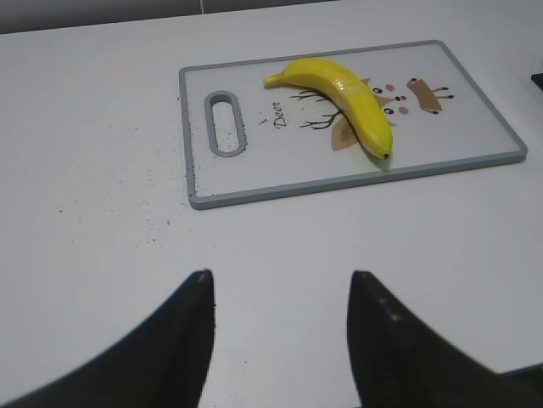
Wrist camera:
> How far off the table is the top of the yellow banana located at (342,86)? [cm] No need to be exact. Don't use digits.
Four centimetres
